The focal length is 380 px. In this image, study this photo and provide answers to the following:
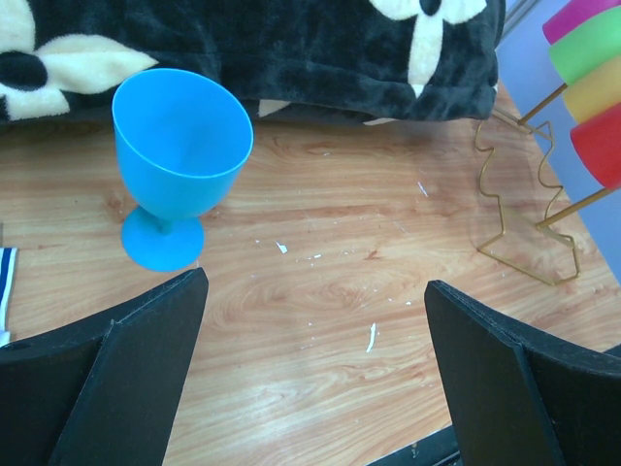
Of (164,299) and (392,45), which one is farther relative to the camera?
(392,45)

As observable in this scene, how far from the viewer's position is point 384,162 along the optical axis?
1.795 ft

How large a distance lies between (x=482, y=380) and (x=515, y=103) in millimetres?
968

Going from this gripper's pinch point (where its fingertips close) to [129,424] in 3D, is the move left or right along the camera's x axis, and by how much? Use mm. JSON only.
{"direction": "left", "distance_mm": 45}

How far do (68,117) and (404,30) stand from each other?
1.012ft

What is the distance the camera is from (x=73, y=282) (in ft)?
1.035

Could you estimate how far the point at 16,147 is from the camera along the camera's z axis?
0.343 metres

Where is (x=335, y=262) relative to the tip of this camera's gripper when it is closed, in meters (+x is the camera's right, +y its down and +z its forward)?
(0.022, 0.011, 0.287)

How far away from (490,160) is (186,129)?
562 mm

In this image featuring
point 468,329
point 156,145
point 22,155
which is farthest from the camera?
point 22,155

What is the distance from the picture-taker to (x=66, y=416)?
0.223 feet

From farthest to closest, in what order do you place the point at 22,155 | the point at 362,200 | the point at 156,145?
the point at 362,200 > the point at 22,155 > the point at 156,145

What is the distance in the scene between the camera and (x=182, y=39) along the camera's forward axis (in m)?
0.296

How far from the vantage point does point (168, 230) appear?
0.361 m

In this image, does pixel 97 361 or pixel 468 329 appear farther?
pixel 468 329

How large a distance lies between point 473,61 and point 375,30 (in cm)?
12.8

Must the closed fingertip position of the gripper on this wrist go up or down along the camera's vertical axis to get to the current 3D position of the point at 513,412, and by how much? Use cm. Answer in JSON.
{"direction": "down", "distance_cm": 2.0}

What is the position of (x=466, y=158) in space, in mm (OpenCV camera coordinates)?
(254, -132, 640)

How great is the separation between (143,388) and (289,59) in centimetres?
32.3

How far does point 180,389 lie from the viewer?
126mm

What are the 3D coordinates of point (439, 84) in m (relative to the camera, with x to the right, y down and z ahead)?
(0.136, -0.168, 0.417)

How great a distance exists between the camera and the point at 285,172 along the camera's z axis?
463mm

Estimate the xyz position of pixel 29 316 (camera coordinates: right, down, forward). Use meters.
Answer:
(-0.224, 0.063, 0.293)

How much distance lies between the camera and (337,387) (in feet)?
1.220

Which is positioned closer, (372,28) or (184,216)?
(184,216)

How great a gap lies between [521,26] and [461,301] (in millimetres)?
996

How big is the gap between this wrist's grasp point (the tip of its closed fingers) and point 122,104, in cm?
17.4
